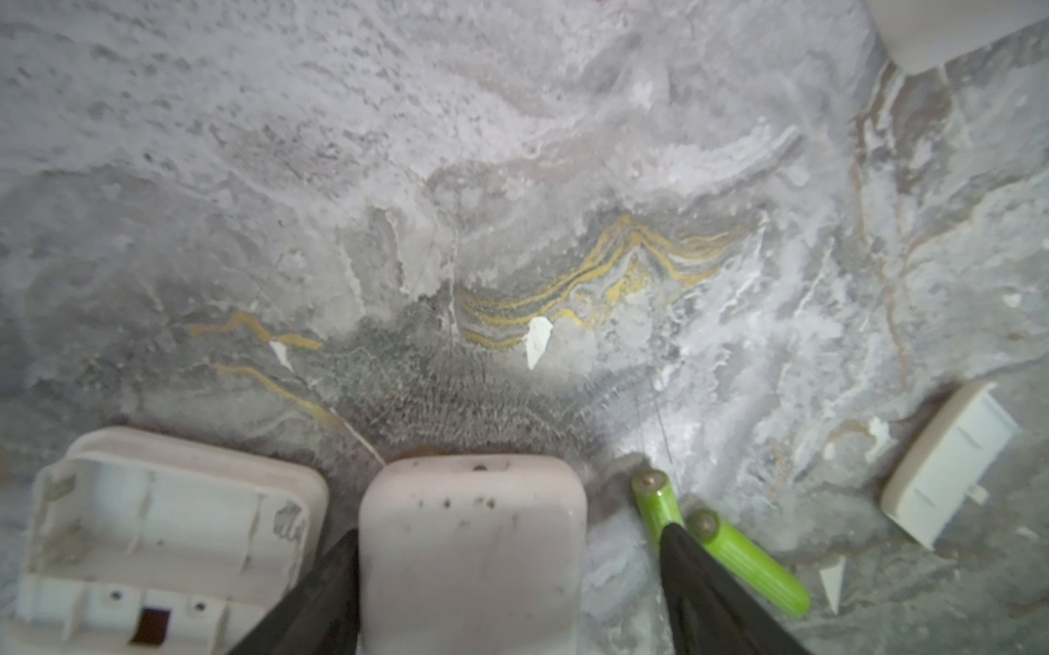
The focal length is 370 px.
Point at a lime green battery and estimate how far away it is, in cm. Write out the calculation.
Location: (726, 544)
Endpoints: (689, 514), (807, 610)
Size in pixels = √((807 - 689)² + (610 - 514)²) = 152 px
True size ≈ 4.6 cm
Distance from the camera = focal length · true size / size in pixels = 370 · 4.6 / 152 = 11.2 cm
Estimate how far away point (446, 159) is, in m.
0.087
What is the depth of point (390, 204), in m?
0.087
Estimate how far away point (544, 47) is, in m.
0.087
